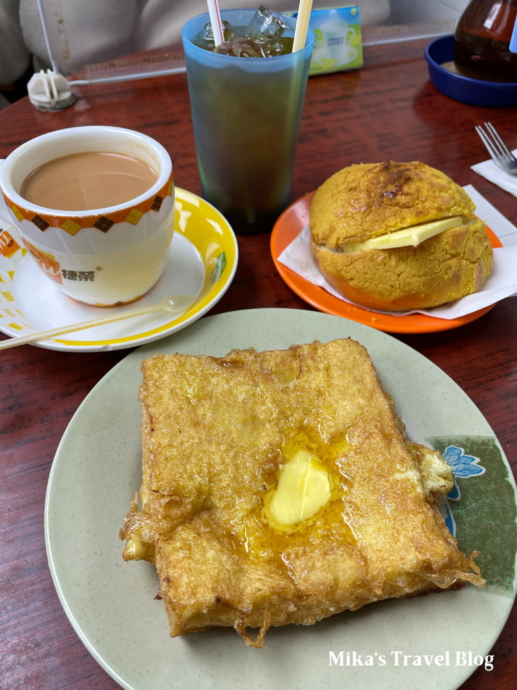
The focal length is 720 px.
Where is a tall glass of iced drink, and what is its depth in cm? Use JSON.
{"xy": [245, 123], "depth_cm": 42.6}
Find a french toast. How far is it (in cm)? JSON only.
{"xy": [285, 490], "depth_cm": 31.7}
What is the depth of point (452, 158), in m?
0.550
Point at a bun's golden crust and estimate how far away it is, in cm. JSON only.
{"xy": [388, 214], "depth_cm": 40.5}
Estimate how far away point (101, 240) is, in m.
0.361
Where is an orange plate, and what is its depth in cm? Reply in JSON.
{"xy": [345, 308], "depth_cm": 42.1}
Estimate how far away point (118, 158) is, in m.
0.400
